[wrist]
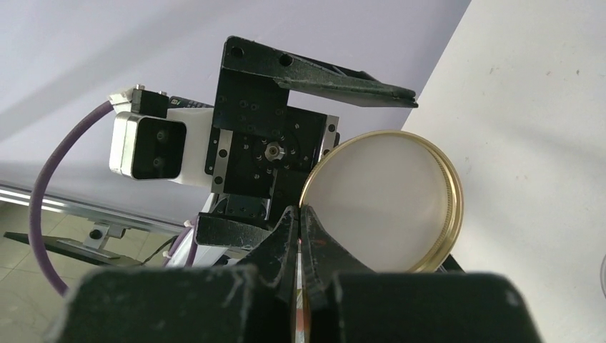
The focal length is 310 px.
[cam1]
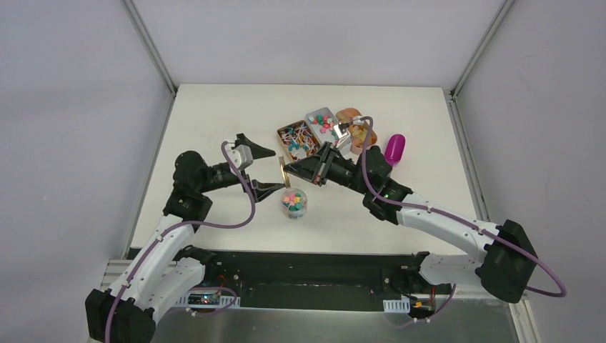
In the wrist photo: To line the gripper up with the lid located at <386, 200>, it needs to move 1.8 inches right.
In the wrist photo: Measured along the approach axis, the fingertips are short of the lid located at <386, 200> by 0.4 inches.
